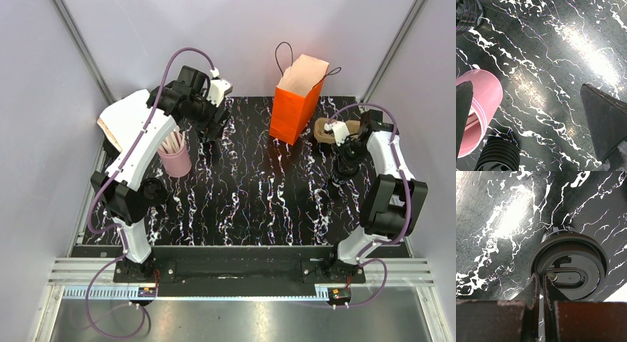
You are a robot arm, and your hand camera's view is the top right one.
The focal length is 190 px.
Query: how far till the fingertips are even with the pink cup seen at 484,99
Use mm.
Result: 68 mm along the approach axis.
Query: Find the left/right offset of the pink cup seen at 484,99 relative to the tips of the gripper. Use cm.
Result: That's 7.3 cm left.
